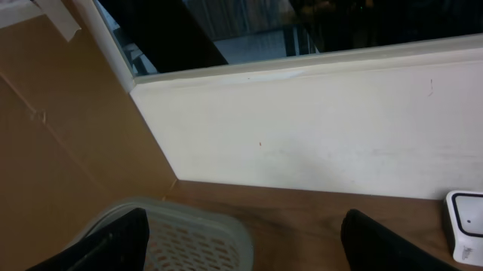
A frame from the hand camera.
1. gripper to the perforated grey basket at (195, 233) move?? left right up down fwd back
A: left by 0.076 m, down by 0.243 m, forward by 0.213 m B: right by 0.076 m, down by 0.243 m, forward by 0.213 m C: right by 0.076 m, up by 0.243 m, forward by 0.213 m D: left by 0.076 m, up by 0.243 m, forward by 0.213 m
A
